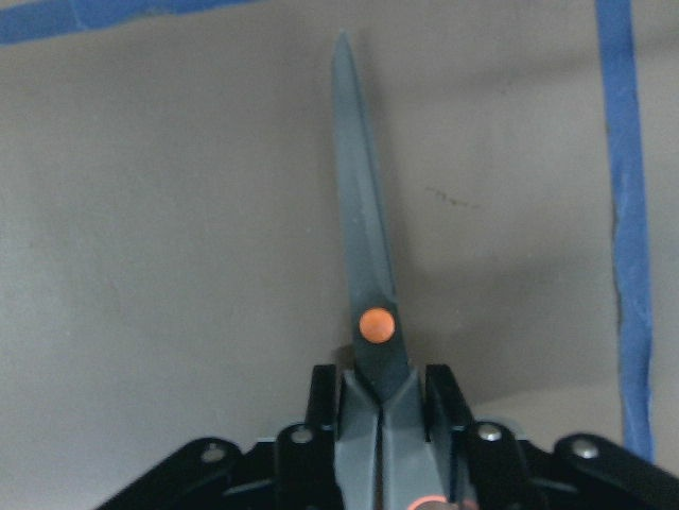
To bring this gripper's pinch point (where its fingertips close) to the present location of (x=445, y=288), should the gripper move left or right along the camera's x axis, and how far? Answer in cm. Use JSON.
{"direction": "right", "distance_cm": 2.1}

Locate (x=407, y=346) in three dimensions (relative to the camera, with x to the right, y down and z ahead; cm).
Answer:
(2.1, 3.1, 16.2)

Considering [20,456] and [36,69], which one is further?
[20,456]

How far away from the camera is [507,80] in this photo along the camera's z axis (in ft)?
0.490

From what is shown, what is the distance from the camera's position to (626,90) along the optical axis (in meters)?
0.150

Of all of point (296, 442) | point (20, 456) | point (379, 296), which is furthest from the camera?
point (20, 456)

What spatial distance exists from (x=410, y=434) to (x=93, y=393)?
0.106 m

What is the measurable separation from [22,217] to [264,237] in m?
0.077

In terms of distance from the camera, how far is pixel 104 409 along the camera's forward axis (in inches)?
6.53

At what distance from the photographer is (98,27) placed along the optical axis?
0.146m

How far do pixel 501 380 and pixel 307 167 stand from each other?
95 millimetres

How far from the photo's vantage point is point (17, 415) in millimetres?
167

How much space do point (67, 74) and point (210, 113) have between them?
0.146 ft

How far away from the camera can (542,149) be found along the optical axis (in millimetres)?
152

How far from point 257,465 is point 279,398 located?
0.175ft

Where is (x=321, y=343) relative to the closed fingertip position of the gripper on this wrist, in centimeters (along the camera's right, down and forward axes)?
(-1.9, -2.9, 0.2)

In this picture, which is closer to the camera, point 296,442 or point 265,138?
point 296,442

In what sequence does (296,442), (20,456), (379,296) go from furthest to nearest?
(20,456) > (379,296) > (296,442)

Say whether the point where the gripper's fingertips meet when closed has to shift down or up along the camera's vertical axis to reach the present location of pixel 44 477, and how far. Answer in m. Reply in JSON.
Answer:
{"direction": "down", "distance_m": 0.020}

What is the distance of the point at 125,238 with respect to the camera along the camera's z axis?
0.511ft

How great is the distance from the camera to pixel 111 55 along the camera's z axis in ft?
0.484

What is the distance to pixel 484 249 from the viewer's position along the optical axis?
157mm

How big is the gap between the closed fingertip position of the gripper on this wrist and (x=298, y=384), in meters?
0.031

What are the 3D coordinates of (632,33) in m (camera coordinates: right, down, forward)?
(0.087, -0.066, 0.147)

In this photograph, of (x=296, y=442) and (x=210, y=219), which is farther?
(x=210, y=219)

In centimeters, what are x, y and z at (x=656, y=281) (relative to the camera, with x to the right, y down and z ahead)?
(10.2, 0.9, 15.9)

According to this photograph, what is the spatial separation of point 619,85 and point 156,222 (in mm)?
149
